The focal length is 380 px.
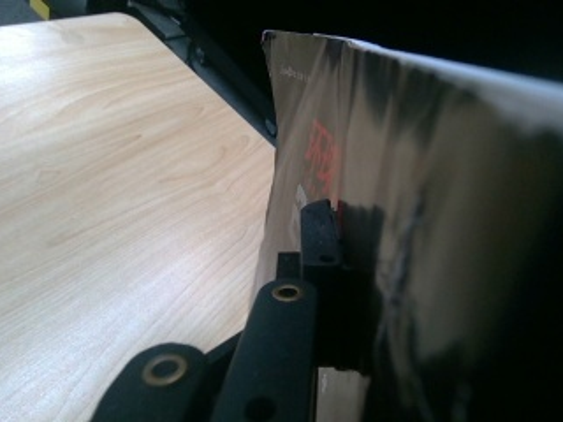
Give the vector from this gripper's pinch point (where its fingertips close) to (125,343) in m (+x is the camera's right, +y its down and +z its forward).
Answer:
(-0.134, 0.094, 0.184)

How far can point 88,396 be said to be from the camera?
0.880ft

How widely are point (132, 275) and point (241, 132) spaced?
0.236m

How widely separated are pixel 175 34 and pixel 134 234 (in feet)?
4.800

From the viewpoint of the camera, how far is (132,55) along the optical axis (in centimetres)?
48.1

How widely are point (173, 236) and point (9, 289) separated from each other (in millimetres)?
129

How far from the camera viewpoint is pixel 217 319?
0.340m

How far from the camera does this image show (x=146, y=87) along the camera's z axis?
46.0 cm

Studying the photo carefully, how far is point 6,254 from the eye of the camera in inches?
11.66

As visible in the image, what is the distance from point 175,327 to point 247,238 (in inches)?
4.71

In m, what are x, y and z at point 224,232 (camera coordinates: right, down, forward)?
(-0.058, 0.022, 0.394)

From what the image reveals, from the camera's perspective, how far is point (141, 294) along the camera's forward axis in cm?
32.3

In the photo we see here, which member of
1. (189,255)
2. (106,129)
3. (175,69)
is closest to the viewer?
(189,255)

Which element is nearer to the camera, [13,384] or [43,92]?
[13,384]

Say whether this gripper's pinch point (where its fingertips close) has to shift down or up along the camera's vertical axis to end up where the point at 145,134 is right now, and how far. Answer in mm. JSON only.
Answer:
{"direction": "up", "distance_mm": 90}

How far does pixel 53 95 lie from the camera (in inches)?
15.58

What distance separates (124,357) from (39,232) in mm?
122

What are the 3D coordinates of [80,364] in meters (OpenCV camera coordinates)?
(-0.143, 0.109, 0.277)

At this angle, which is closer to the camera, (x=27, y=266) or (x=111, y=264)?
(x=27, y=266)

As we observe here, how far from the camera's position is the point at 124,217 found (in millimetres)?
355

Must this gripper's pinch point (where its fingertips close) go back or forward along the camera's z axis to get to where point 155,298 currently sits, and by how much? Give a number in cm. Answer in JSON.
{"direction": "forward", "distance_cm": 21.4}

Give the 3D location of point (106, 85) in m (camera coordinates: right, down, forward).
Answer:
(-0.194, -0.140, 0.434)

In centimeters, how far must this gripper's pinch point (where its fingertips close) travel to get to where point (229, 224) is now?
29.9

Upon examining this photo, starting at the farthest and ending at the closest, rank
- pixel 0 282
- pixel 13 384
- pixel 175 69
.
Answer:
pixel 175 69, pixel 0 282, pixel 13 384

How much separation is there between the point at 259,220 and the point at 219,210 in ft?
0.152

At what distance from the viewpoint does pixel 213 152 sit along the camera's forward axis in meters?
0.451

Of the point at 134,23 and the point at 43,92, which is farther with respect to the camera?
the point at 134,23
